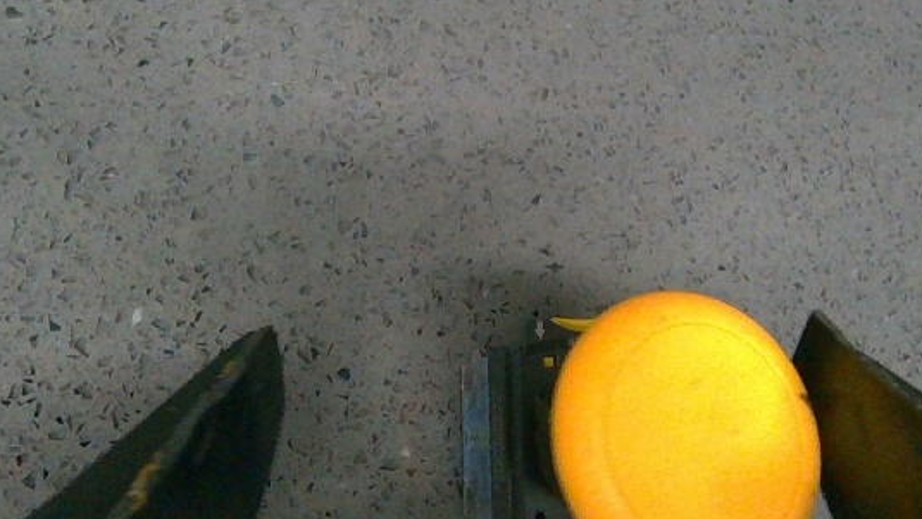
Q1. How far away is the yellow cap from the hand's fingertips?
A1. 1.1 inches

